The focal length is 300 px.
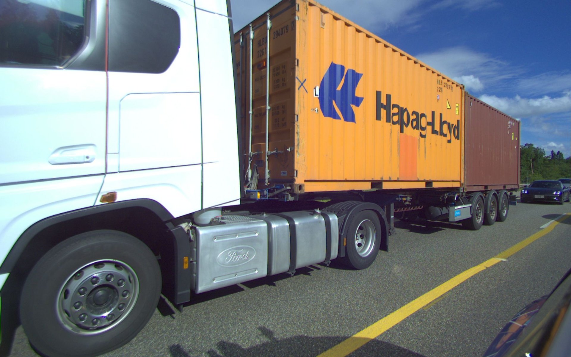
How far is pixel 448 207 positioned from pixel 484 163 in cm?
202

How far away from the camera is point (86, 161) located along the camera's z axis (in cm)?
235

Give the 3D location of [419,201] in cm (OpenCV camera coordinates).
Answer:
(386, 70, 826)

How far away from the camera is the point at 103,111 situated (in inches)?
95.5

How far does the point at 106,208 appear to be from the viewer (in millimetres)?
2396

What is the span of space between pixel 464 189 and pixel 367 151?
4407 millimetres

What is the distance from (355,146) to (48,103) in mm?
3817

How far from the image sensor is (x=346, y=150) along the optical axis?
455cm

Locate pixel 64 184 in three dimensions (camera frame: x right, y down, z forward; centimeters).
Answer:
(-167, 7, 228)

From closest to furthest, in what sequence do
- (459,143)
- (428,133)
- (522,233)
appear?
1. (428,133)
2. (459,143)
3. (522,233)

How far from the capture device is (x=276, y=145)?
4.30 m

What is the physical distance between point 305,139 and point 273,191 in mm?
829

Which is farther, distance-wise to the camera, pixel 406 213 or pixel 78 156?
pixel 406 213

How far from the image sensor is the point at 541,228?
8.71 metres

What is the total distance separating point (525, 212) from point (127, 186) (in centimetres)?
1565

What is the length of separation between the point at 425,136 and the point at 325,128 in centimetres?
312

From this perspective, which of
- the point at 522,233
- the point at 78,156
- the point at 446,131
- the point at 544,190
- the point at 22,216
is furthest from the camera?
the point at 544,190

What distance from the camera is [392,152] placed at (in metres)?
5.37

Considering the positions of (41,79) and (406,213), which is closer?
(41,79)

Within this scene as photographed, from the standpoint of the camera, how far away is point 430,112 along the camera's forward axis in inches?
253

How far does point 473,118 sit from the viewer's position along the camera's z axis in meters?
8.14

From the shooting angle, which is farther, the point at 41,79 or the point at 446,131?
the point at 446,131

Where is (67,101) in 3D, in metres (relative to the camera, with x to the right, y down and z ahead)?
(-1.64, -0.54, 2.26)
